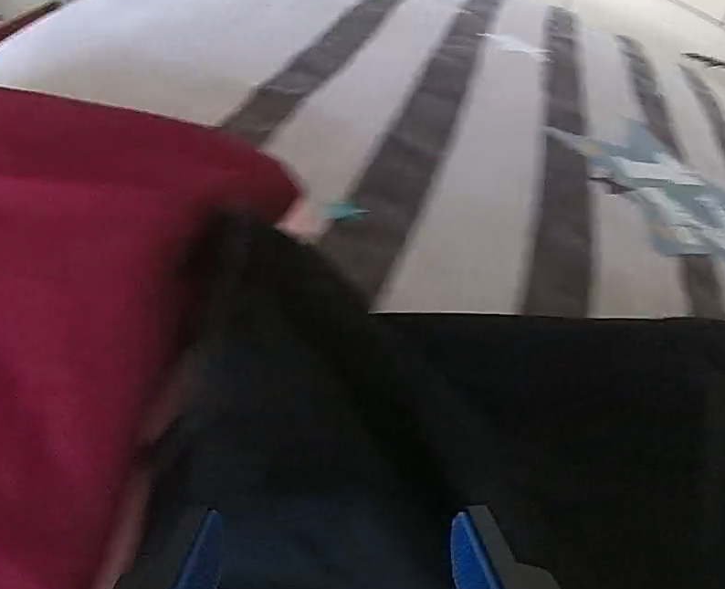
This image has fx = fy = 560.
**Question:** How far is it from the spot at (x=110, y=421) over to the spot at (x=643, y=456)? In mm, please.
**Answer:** Roughly 182 mm.

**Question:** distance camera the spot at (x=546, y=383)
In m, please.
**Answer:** Maybe 0.199 m.

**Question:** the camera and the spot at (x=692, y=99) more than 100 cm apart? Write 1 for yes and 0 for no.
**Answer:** 0

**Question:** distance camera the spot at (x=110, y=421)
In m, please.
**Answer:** Depth: 0.133 m.

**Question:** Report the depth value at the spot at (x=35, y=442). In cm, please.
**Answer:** About 12.2 cm.

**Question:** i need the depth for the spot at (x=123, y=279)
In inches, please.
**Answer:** Depth: 6.1 in.

